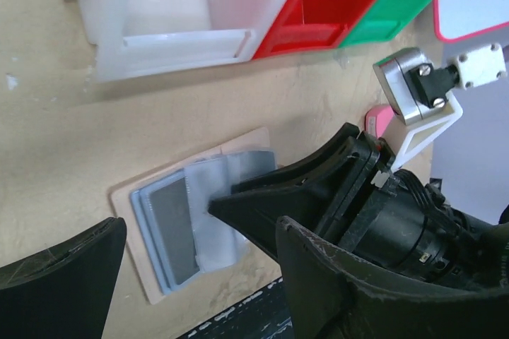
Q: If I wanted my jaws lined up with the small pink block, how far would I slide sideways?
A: About 23.1 cm right, I think.
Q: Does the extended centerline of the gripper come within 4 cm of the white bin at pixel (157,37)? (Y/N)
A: N
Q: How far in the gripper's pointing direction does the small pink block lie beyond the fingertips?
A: Something like 25.2 cm.
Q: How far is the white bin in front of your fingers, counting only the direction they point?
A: About 9.2 cm.
